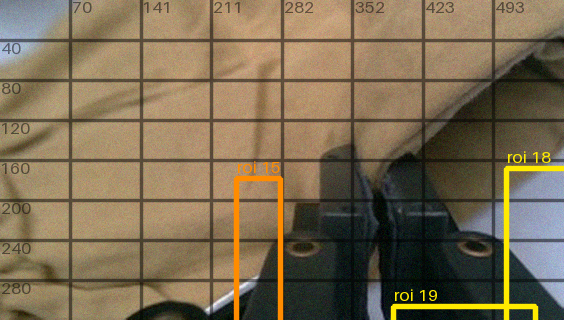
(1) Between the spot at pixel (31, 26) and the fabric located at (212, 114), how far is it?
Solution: The distance is about 144 mm.
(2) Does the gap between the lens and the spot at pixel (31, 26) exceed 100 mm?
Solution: yes
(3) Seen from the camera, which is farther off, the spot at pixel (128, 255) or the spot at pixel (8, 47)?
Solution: I think the spot at pixel (8, 47).
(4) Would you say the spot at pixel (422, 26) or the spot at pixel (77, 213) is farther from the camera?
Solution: The spot at pixel (77, 213), by depth.
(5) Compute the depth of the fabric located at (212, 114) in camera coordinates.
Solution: About 140 mm from the camera.
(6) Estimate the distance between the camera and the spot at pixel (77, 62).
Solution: 168 mm, roughly.
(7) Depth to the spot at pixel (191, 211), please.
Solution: I'd estimate 121 mm.
